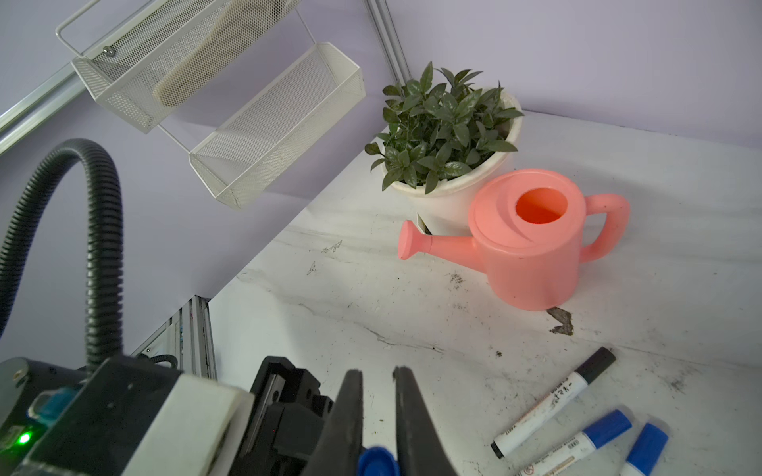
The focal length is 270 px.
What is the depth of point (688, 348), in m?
0.232
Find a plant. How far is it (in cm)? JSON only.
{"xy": [448, 127], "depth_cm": 26.1}
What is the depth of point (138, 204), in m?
0.511
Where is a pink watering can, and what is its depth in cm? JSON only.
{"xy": [528, 212], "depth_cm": 26.0}
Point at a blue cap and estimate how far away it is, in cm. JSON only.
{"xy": [612, 425], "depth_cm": 22.1}
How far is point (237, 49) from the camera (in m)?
0.393
